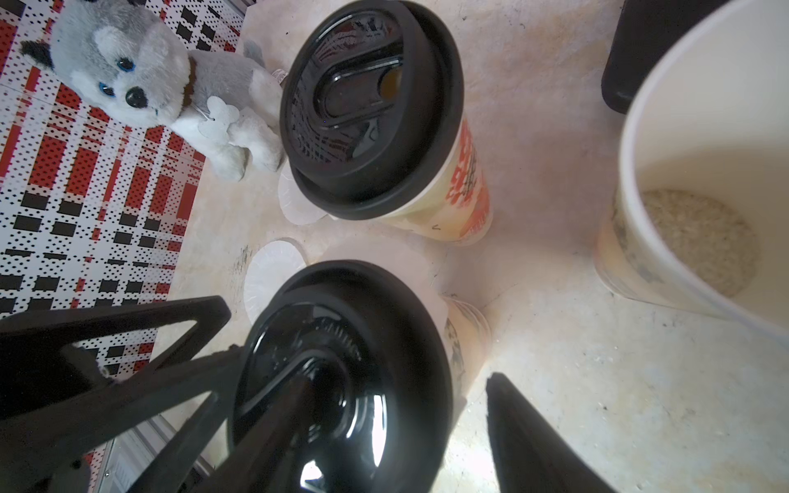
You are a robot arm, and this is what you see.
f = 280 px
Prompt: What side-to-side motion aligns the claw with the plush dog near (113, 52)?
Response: 0.280 m left

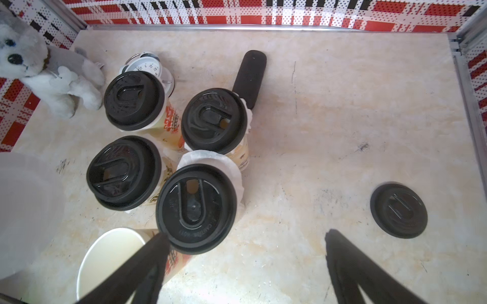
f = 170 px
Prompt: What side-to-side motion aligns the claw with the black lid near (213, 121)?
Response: 0.041 m left

